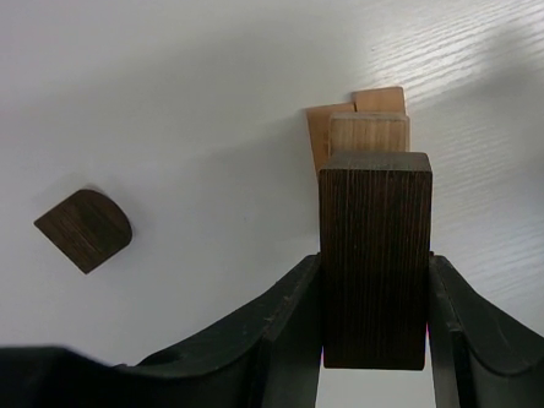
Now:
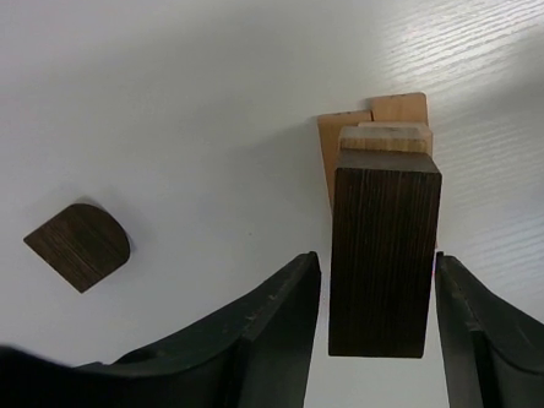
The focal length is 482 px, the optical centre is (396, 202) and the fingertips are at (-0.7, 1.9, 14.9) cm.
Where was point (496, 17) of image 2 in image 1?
[464, 19]
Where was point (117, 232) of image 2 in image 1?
[120, 217]
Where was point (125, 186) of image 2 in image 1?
[128, 175]
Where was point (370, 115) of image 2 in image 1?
[354, 107]
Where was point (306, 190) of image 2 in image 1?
[297, 176]
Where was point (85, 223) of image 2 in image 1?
[92, 208]
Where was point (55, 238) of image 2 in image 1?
[63, 221]
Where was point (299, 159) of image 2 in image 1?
[290, 149]
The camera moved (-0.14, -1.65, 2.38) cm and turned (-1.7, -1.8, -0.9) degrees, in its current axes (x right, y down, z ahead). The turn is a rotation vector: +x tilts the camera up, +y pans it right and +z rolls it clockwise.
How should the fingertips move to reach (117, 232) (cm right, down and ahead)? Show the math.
In image 1: (120, 217)
Lens distortion: small
With the camera's turn undone = (120, 217) rotated by (1.7, 1.8, 0.9) degrees = (140, 198)
Parallax in y = 198 - 232 = -34 px
Pixels from centre = 198 - 202 = -4 px
Depth = (focal length * move down - pixels from centre * move ahead) / parallax = (482 * (-1.65) - (-4) * 2.38) / (-34) = (-795.3 - (-9.52)) / (-34) = -785.78 / (-34) = 23.1 cm
Right of the camera: about -13.6 cm
Down from the camera: about 1.4 cm
Offset = (right, down, depth) - fingertips = (-13.6, 1.4, 23.1) - (-0.7, 1.9, 14.9) = (-12.9, -0.5, 8.2) cm
Is that point where the fingertips would close? no
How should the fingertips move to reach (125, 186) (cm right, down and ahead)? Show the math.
In image 1: (128, 175)
Lens distortion: small
With the camera's turn undone = (128, 175) rotated by (1.7, 1.8, 0.9) degrees = (147, 157)
Parallax in y = 157 - 186 = -29 px
Pixels from centre = 157 - 202 = -45 px
Depth = (focal length * move down - pixels from centre * move ahead) / parallax = (482 * (-1.65) - (-45) * 2.38) / (-29) = (-795.3 - (-107.1)) / (-29) = -688.2 / (-29) = 23.7 cm
Right of the camera: about -13.5 cm
Down from the camera: about -0.8 cm
Offset = (right, down, depth) - fingertips = (-13.5, -0.8, 23.7) - (-0.7, 1.9, 14.9) = (-12.8, -2.7, 8.8) cm
Is that point where the fingertips would close? no
